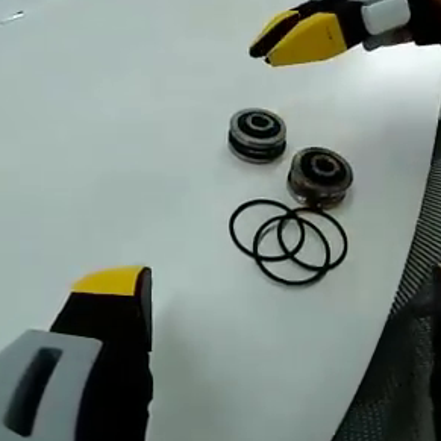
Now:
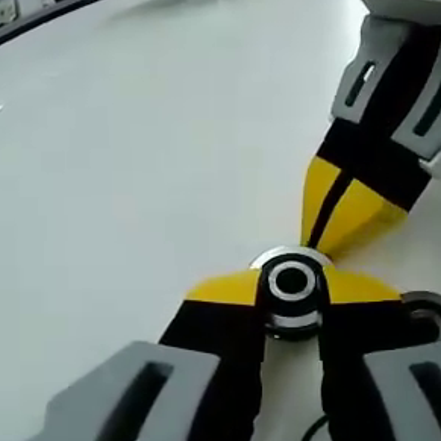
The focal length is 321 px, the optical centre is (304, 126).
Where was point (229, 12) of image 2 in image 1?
out of view
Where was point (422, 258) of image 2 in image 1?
[341, 151]
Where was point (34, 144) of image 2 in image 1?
[92, 31]
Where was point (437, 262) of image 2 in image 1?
[350, 156]
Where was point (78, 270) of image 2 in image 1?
[119, 102]
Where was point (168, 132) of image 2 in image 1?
[200, 46]
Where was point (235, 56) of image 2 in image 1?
[259, 14]
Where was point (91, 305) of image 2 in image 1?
[124, 120]
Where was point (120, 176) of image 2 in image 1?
[161, 61]
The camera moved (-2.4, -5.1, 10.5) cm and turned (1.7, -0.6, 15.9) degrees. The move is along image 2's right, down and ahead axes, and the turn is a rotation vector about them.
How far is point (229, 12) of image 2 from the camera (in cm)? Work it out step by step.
Same point in image 1: out of view, so can't triangulate
Estimated depth ≈ 58.7 cm
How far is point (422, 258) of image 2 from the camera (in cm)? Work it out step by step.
Same point in image 1: (341, 151)
Lens distortion: too large to triangulate
Estimated depth ≈ 15.0 cm
